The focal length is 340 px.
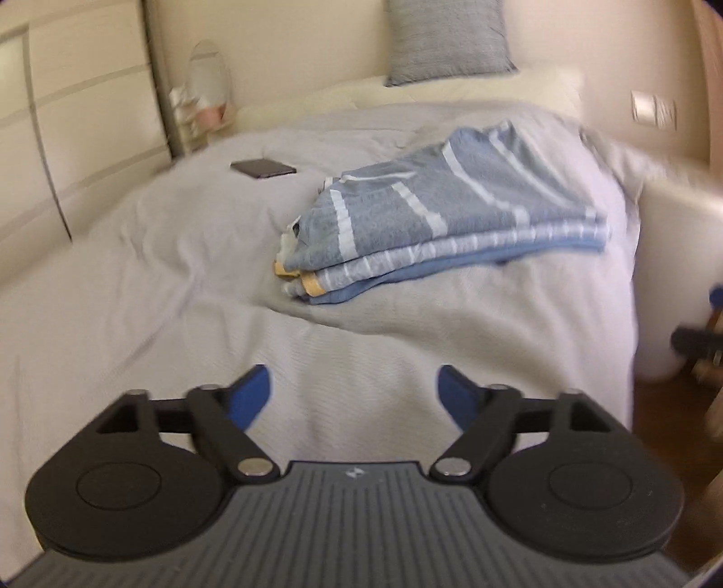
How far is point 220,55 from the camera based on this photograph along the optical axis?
4.554ft

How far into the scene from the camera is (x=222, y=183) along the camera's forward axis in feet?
1.703

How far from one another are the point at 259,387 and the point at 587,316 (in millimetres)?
215

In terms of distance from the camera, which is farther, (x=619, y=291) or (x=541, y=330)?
(x=619, y=291)

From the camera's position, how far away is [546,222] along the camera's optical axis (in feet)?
0.877

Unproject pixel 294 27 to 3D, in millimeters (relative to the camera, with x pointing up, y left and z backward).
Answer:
(1179, 277, -1128)

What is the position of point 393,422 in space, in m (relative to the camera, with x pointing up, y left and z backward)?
(-0.066, -0.019, -0.165)

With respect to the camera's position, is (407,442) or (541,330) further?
(541,330)

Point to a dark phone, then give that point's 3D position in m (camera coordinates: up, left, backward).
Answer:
[264, 168], at (0.227, 0.168, -0.564)

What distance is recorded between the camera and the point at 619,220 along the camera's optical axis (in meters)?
0.438

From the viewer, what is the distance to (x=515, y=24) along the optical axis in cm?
74.1

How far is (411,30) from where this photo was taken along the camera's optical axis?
2.711 ft

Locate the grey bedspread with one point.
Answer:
(135,294)

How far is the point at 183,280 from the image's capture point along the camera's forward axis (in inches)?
14.47

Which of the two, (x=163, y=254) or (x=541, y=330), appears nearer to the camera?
(x=541, y=330)

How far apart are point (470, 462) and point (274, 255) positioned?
34.4 cm

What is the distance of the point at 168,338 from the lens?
286 millimetres

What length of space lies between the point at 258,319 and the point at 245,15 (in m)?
1.750

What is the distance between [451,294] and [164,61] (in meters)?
2.470
